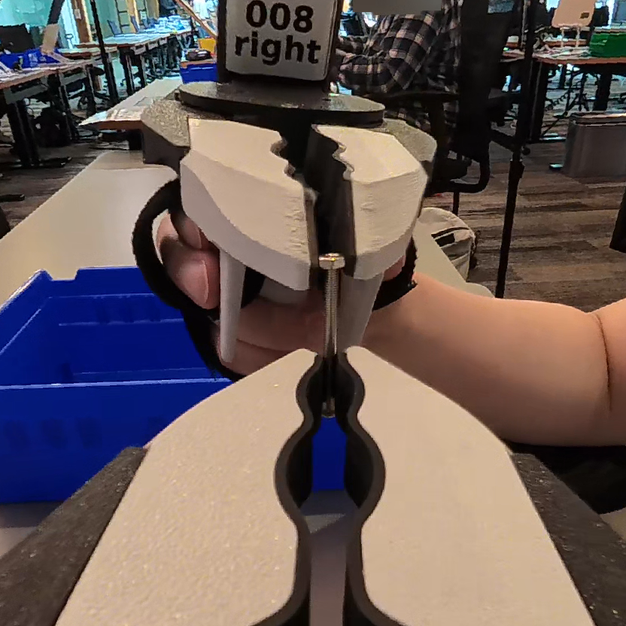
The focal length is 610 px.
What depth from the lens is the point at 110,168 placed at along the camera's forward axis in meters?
1.664

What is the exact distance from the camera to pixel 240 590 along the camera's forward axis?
2.73 inches

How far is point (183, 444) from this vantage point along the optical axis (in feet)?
0.314

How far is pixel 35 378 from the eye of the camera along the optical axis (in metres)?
0.515

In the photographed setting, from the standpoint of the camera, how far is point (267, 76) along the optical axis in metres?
0.251

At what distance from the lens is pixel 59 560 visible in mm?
74

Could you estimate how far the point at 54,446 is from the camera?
393 mm

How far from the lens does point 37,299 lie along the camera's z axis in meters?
0.544

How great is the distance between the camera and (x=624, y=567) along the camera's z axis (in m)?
0.072
